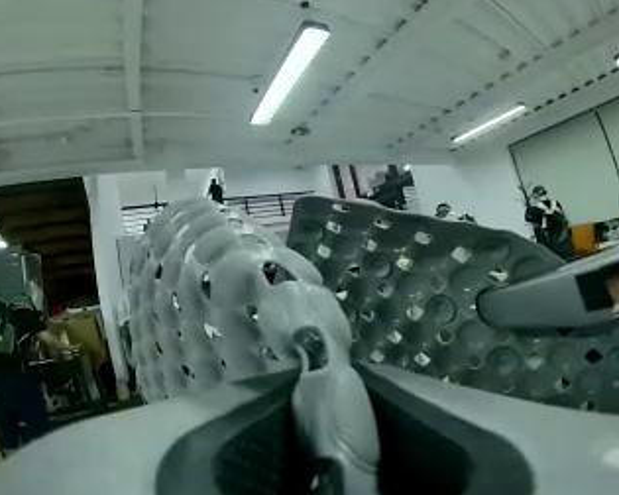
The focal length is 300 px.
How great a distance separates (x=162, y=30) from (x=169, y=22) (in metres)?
0.085

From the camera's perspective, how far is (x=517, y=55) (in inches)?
91.35

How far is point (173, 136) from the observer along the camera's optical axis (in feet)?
9.659

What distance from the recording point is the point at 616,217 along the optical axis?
3413 millimetres

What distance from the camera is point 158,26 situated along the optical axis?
1.512 meters

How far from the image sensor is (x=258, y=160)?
3.604 m

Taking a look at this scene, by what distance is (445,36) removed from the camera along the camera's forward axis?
6.631 ft

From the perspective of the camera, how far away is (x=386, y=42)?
80.54 inches

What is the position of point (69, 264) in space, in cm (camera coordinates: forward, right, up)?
(353.6, -328.2, -27.1)

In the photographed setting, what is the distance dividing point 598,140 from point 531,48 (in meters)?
2.693

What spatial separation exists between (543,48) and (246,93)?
10.230 feet

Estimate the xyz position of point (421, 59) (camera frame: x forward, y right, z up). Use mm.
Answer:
(2348, 1030, 1767)

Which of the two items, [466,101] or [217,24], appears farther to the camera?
[466,101]

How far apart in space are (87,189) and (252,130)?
2.092 metres

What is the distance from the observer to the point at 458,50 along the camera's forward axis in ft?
7.302

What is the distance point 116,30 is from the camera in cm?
143.1

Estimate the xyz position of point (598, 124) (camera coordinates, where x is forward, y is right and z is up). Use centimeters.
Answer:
(326.7, 464.3, 194.1)

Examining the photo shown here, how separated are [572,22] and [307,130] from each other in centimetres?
290.5

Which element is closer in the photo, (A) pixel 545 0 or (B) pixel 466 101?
(A) pixel 545 0

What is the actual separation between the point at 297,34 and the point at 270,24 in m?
0.353
